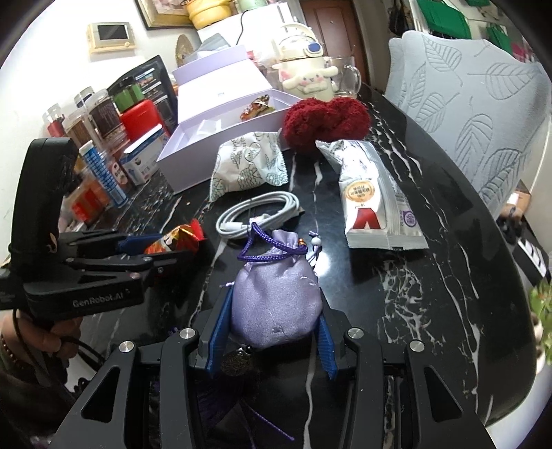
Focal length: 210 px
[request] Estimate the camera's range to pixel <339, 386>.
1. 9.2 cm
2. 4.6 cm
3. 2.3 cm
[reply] 1
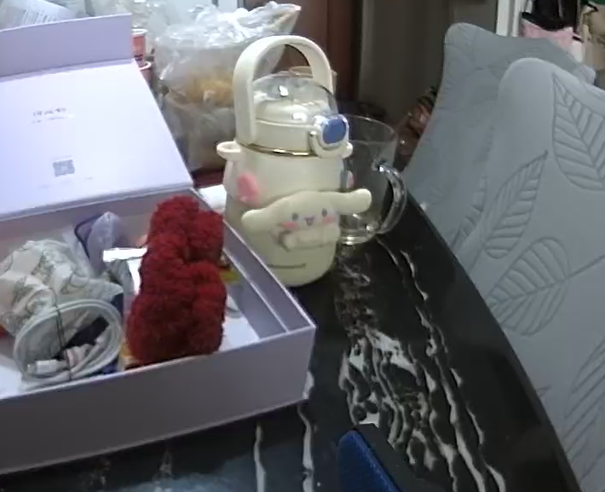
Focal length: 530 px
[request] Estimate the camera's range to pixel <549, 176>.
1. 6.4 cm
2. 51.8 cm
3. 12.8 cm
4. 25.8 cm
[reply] 2
